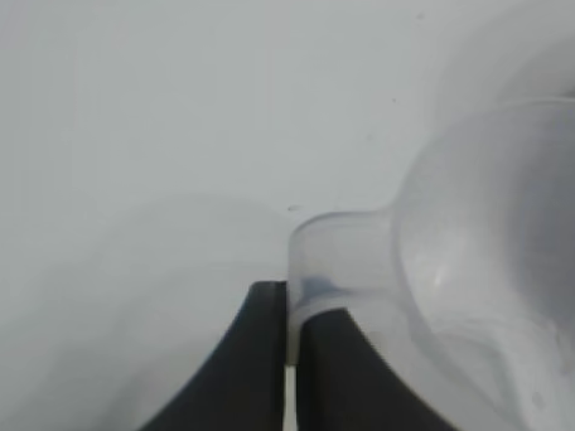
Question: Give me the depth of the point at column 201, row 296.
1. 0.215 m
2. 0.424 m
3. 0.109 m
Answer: 1

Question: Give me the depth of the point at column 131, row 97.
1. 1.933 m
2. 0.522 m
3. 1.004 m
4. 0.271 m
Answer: 4

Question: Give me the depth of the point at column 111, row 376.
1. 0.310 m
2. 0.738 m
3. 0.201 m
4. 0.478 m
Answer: 3

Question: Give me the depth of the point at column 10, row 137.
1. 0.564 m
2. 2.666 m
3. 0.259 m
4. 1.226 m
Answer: 3

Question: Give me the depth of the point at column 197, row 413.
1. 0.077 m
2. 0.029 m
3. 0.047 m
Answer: 1

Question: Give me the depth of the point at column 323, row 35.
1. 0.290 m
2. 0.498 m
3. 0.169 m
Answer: 1

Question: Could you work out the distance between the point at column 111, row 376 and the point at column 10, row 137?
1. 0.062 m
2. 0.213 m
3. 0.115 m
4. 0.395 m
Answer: 3

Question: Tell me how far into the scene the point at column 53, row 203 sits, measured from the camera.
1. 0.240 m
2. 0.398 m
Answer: 1

